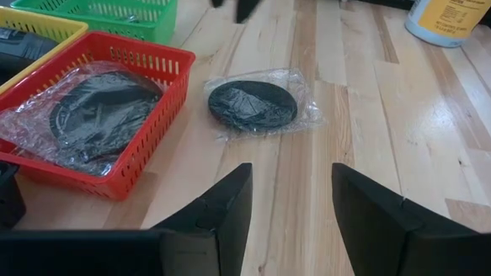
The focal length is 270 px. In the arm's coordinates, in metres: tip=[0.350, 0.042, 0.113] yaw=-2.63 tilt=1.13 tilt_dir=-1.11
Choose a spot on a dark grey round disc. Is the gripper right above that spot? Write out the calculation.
Dark grey round disc: pixel (253, 106)
Spot straight below the gripper: (267, 272)
Error right in the picture ≈ -0.019 m
Error up in the picture ≈ 0.162 m
Picture right, in the arm's axes = (cos(yaw), sin(yaw)) = (cos(-2.63), sin(-2.63)) = (-0.872, -0.490)
Picture up, in the arm's axes = (-sin(yaw), cos(yaw)) = (0.490, -0.872)
Move = error right × picture right + error up × picture up = -0.019 × (-0.872, -0.490) + 0.162 × (0.490, -0.872) = (0.096, -0.132) m
Target = tip + move = (0.350, 0.042) + (0.096, -0.132) = (0.446, -0.090) m
Length of the move = √(0.096² + (-0.132)²) = 0.163 m
Lined up (within 0.02 m)? 0.163 ≥ 0.02, so no
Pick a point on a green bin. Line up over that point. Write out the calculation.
Green bin: pixel (126, 7)
Spot straight below the gripper: (267, 272)
Error right in the picture ≈ -0.210 m
Error up in the picture ≈ 0.325 m
Picture right, in the arm's axes = (cos(yaw), sin(yaw)) = (cos(-2.63), sin(-2.63)) = (-0.872, -0.490)
Picture up, in the arm's axes = (-sin(yaw), cos(yaw)) = (0.490, -0.872)
Move = error right × picture right + error up × picture up = -0.210 × (-0.872, -0.490) + 0.325 × (0.490, -0.872) = (0.342, -0.180) m
Target = tip + move = (0.350, 0.042) + (0.342, -0.180) = (0.692, -0.138) m
Length of the move = √(0.342² + (-0.180)²) = 0.386 m
Lined up before moving (within 0.02 m)? 0.386 ≥ 0.02, so no
